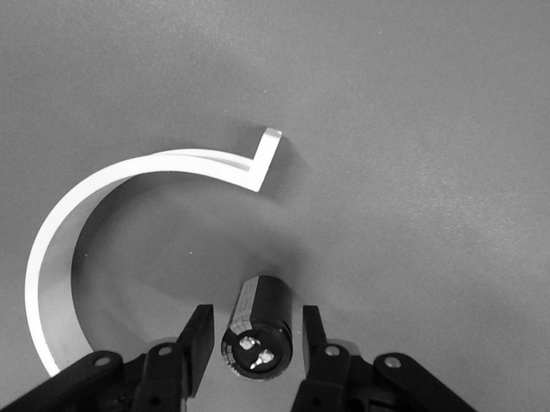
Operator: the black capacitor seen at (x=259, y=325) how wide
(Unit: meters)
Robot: 0.026 m
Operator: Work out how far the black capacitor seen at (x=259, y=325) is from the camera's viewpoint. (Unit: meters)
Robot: 0.132 m
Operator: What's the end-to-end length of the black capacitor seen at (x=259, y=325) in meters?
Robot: 0.050 m
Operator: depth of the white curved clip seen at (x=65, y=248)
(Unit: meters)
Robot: 0.168 m
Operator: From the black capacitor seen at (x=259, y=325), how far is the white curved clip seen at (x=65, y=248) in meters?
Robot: 0.110 m
